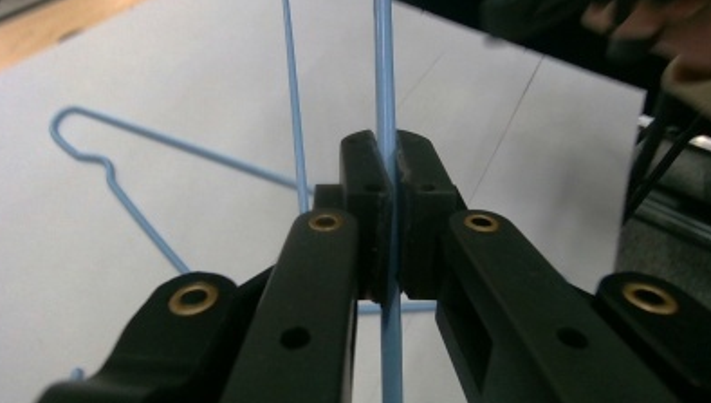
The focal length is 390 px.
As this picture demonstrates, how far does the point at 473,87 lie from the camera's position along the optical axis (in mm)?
379

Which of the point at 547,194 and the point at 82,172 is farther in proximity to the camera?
the point at 547,194

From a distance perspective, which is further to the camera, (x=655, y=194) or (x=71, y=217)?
(x=655, y=194)

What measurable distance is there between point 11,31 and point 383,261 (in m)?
0.499

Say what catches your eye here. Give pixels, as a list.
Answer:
- blue hanger (385,91)

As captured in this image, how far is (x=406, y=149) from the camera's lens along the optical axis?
105mm

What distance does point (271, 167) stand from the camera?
0.298 metres

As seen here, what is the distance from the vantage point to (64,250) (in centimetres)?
24.2

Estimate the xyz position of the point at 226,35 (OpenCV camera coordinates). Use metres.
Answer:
(-0.129, -0.167, 0.390)

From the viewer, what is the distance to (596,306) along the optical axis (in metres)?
0.063

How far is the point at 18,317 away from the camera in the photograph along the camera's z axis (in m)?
0.217

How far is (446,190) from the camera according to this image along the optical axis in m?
0.086

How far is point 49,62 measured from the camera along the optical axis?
0.342 meters

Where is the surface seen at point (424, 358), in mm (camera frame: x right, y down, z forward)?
(40, 91, 226)

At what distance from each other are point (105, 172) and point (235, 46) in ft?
0.582

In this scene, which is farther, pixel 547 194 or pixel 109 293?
pixel 547 194

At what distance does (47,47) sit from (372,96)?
327mm

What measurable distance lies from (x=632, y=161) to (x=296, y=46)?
0.330 metres
